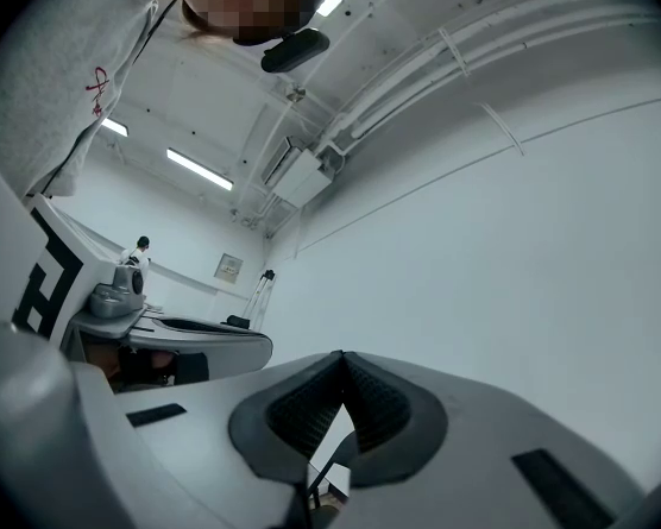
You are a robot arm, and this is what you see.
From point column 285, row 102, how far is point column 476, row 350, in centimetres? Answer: Around 308.2 centimetres.
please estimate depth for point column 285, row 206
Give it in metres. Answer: Around 3.373 metres.
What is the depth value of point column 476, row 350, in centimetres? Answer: Around 61.6 centimetres.
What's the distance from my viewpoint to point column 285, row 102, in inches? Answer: Around 73.3 inches.
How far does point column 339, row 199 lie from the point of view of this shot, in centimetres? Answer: Around 222.1 centimetres.
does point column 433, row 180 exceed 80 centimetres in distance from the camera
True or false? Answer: True.
